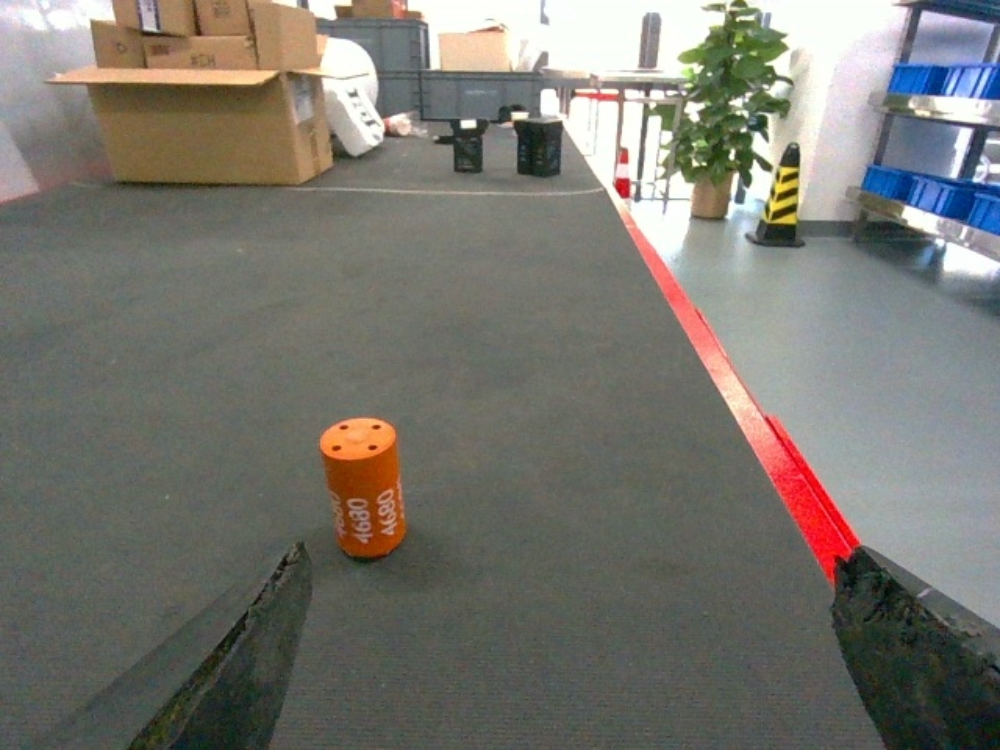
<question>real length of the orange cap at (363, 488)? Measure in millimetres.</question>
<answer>88</answer>
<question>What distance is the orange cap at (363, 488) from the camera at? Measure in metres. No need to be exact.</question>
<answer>0.36</answer>
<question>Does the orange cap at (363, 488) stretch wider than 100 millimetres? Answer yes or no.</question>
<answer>no</answer>
